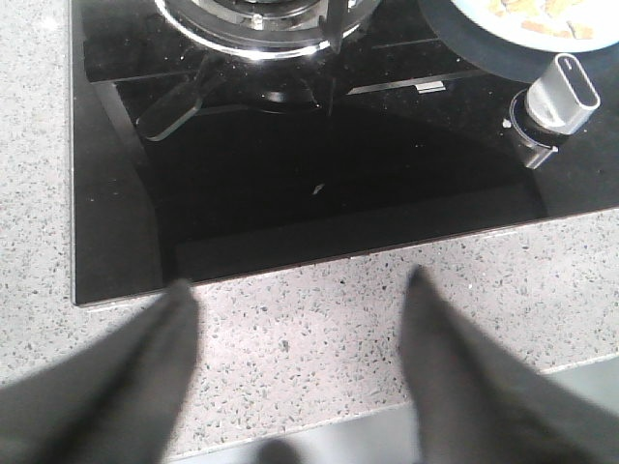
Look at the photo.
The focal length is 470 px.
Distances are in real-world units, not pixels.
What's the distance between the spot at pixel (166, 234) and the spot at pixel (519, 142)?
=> 23.9 cm
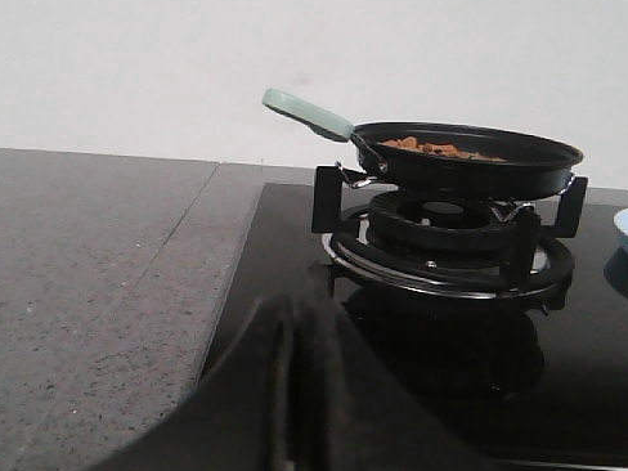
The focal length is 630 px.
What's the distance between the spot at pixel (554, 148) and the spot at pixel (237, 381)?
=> 44.6 cm
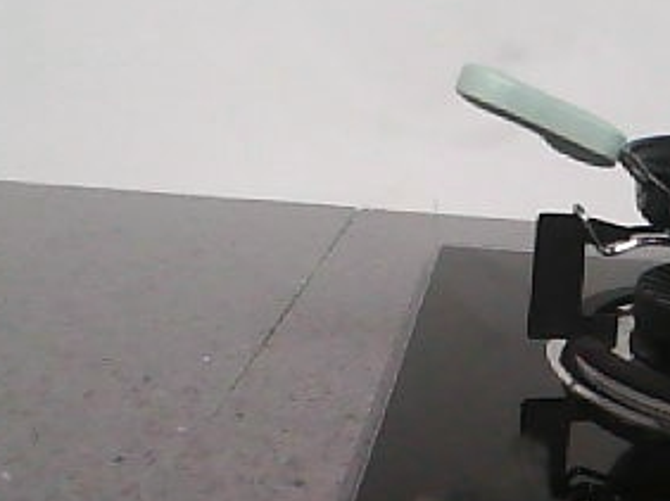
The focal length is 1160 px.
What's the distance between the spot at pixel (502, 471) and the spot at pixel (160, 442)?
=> 11.6 cm
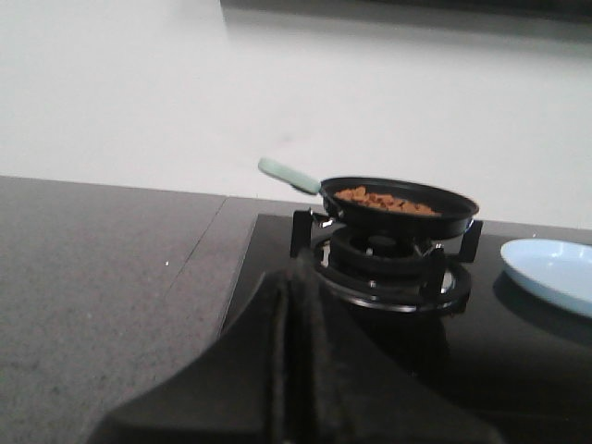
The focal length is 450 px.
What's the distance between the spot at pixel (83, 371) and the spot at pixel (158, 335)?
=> 6.0 cm
